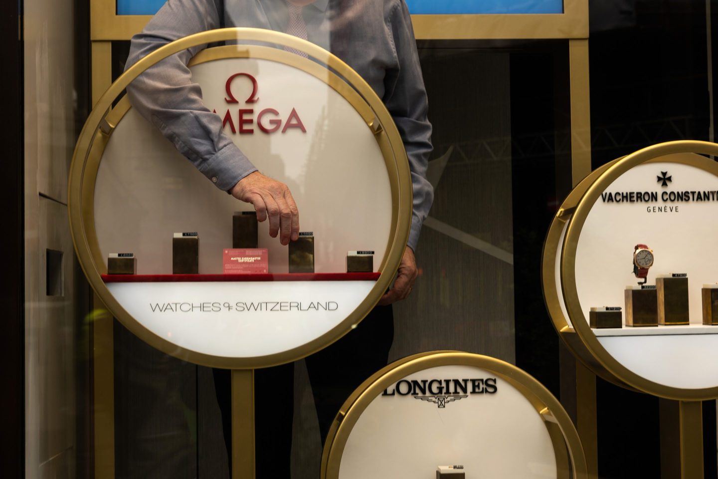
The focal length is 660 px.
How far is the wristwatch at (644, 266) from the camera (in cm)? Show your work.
Edge pixels: (643, 244), (642, 284)
Actual size ≈ 8.4 cm
Apparent size = √((643 - 642)² + (284 - 244)²) = 40 px
Depth = focal length × actual size / apparent size = 660 × 8.4 / 40 = 138.6 cm
